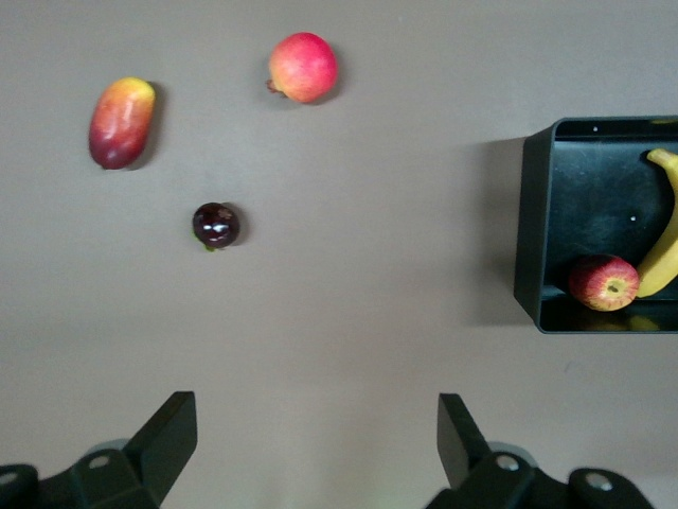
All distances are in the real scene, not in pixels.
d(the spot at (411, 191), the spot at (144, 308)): 42.1 centimetres
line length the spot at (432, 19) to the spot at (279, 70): 20.6 centimetres
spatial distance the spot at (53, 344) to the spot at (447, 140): 65.1 centimetres
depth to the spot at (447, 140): 53.5 centimetres
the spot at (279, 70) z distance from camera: 46.7 centimetres
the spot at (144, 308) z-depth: 60.3 centimetres
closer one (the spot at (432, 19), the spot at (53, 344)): the spot at (432, 19)
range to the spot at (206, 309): 59.8 centimetres
